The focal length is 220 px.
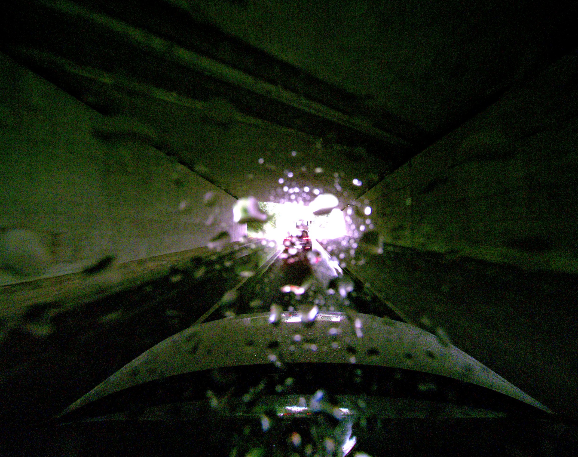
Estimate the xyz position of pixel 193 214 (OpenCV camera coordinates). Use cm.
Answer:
(-658, -99, 1576)

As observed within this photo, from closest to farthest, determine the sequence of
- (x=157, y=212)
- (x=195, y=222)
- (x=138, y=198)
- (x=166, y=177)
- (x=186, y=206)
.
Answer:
1. (x=138, y=198)
2. (x=157, y=212)
3. (x=166, y=177)
4. (x=186, y=206)
5. (x=195, y=222)

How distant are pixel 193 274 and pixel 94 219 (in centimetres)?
417

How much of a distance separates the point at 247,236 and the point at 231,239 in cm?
659

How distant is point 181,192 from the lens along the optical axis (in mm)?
14275

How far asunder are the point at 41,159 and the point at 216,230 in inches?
525

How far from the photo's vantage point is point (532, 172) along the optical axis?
6036 mm

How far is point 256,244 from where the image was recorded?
20.9 m

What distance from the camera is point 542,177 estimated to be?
5.76 metres

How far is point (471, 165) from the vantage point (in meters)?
8.23

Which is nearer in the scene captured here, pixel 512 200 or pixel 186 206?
pixel 512 200

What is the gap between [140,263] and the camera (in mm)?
9745

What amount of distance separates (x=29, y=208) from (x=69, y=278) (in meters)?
2.17

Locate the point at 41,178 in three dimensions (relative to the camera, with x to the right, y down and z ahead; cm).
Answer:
(-713, -142, 671)

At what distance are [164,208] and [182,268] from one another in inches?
196

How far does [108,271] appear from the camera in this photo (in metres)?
8.11

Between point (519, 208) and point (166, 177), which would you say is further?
point (166, 177)

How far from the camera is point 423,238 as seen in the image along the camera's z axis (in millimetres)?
11806

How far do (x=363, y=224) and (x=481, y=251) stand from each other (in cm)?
1581

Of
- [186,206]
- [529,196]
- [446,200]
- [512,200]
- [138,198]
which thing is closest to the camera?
[529,196]

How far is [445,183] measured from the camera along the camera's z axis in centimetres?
978

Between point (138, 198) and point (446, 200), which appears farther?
point (138, 198)

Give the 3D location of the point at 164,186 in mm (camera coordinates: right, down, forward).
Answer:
(-6834, -2283, 12531)
